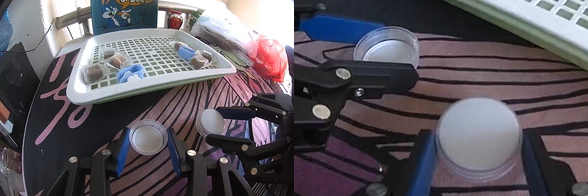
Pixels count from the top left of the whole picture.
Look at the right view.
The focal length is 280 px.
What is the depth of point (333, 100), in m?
0.102
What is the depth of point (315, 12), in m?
0.143
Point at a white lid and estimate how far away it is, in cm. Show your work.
Pixel: (479, 138)
Edges: (478, 97), (478, 182)
Size in pixels = 182 - 97 = 85 px
True size: about 3.9 cm
Distance from the camera = focal length * true size / size in pixels = 280 * 3.9 / 85 = 12.8 cm
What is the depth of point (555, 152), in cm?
13.3
